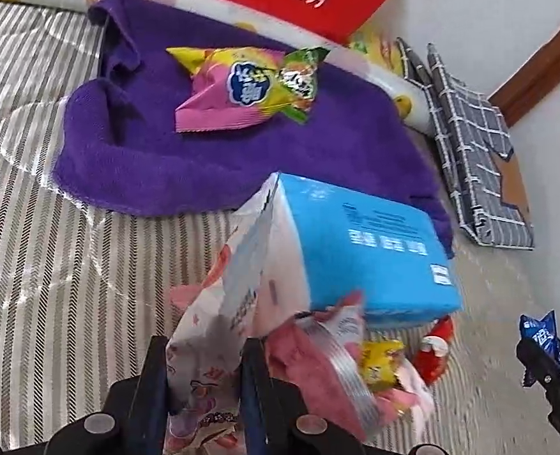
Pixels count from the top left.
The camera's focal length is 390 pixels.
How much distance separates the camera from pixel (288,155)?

13.1in

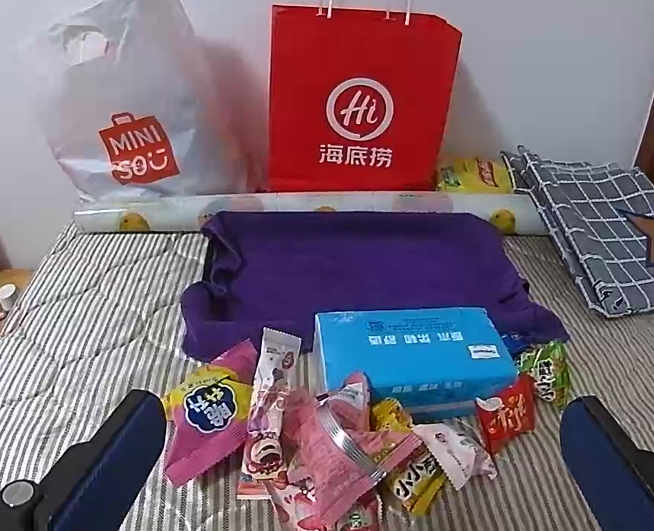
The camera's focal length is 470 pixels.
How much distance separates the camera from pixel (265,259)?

21.4in

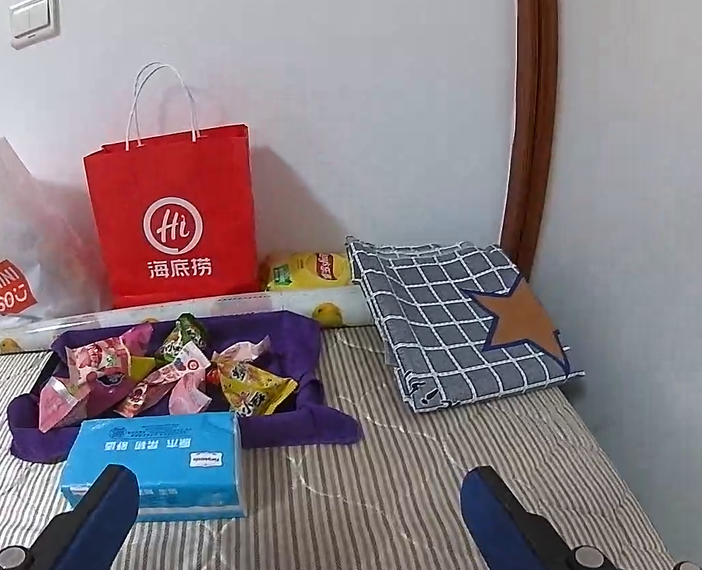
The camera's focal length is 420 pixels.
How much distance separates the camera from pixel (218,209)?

20.8in

